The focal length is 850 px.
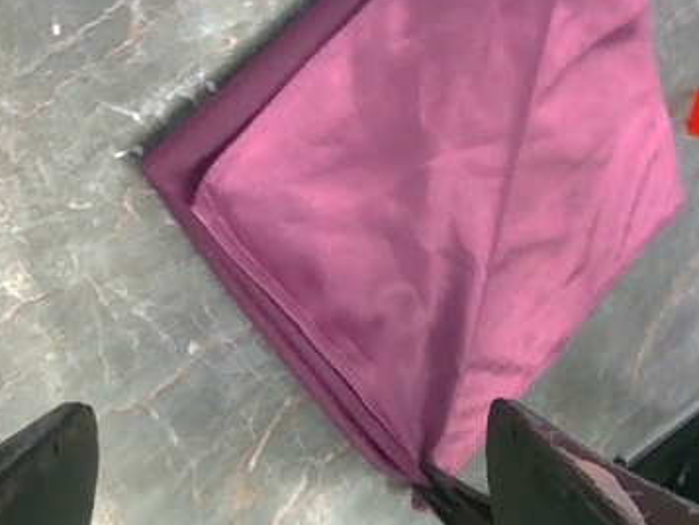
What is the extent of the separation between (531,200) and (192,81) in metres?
0.19

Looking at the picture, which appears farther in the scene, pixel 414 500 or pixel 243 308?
pixel 414 500

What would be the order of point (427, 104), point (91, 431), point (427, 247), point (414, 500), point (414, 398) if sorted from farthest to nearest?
point (414, 500), point (414, 398), point (427, 247), point (427, 104), point (91, 431)

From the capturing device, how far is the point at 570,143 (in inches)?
16.05

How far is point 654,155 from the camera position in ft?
1.51

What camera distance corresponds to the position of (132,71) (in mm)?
248

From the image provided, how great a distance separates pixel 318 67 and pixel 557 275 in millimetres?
199

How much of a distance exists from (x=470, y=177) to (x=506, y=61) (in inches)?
1.92

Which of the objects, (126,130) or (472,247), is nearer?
(126,130)

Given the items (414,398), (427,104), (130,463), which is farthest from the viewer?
(414,398)

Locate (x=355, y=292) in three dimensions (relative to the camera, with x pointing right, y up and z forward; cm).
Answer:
(0.2, -1.3, 34.1)

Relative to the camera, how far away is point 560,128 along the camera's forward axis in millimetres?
397

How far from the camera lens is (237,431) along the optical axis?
32.1cm

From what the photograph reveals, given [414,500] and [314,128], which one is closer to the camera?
[314,128]

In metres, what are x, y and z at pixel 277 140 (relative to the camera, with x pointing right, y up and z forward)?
(-0.025, 0.041, 0.290)

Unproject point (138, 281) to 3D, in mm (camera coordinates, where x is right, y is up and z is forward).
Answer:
(-69, -6, 271)

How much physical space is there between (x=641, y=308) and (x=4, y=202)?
0.39m

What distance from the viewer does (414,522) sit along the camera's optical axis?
16.59 inches

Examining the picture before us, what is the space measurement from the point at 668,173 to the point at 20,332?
0.36 metres

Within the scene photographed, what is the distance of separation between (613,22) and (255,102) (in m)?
0.20

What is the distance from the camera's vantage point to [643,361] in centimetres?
53.4

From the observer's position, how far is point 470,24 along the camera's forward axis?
336 millimetres

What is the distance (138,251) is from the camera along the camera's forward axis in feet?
0.88
